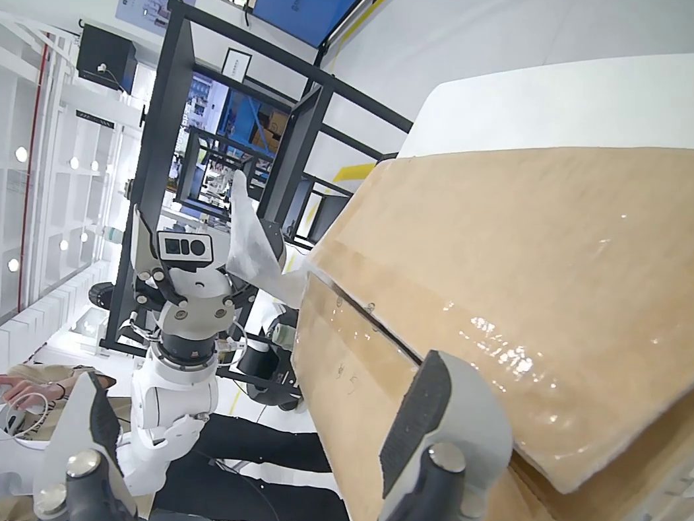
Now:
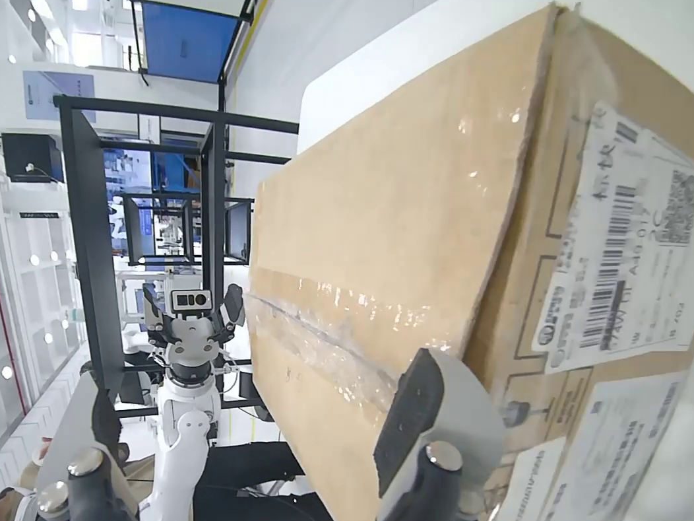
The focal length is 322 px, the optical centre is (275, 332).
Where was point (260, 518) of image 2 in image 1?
[224, 493]
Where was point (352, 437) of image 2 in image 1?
hidden
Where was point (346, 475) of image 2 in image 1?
out of view
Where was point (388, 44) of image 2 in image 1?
[560, 76]
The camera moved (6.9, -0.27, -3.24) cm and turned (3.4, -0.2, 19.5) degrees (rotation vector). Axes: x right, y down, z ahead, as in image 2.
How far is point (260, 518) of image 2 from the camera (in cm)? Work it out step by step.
Match in image 1: (224, 493)
Lens distortion: small
Without the rotation = (224, 493) rotated by (-3.4, 0.2, -19.5) degrees = (285, 525)
Shift in x = 285 − 260 = 25 px
Pixels from centre = 285 − 275 = 10 px
Depth = (focal length × move right − pixels from centre × move ahead) / shift = (322 × 6.9 − 10 × (-3.24)) / 25 = (2221.8 − (-32.4)) / 25 = 2254.2 / 25 = 90.2 cm
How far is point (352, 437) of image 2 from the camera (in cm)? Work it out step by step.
Match in image 1: hidden, so can't triangulate
Depth by eye ≈ 17.6 cm
